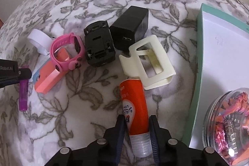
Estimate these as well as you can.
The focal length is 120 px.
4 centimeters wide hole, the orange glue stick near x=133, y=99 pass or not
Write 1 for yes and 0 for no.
1
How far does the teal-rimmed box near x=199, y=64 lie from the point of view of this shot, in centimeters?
11.7 centimeters
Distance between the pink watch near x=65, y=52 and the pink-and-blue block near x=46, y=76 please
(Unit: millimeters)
40 millimeters
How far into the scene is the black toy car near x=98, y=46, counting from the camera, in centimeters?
13.0 centimeters
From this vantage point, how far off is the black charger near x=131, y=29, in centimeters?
11.7 centimeters
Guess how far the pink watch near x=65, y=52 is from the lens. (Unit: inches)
5.4 inches
